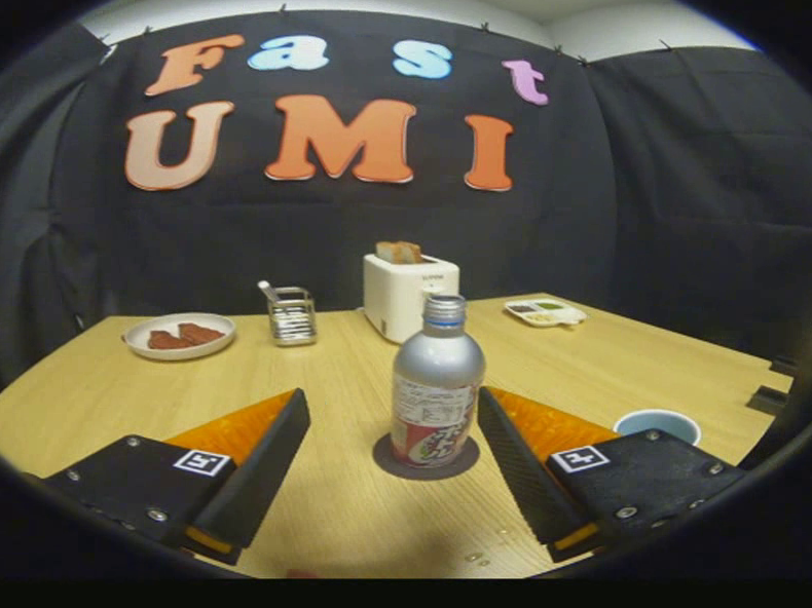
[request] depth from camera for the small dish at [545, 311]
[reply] It's 23.3 inches away.
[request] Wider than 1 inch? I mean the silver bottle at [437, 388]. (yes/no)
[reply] Yes.
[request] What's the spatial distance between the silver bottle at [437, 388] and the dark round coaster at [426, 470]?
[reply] Best guess: 3.9 inches.
